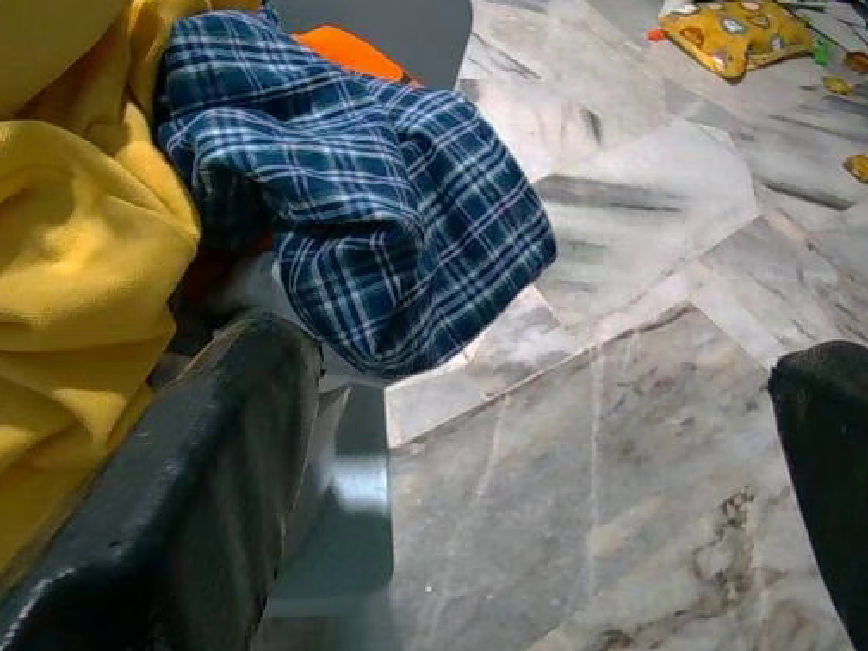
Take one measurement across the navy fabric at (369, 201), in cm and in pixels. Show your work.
Actual size ≈ 17.0 cm
Edges: (171, 38), (501, 309)
Apparent size = √((501 − 171)² + (309 − 38)²) = 427 px
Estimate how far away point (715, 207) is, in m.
1.30
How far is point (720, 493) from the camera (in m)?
0.97
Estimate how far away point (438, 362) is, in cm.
30.3
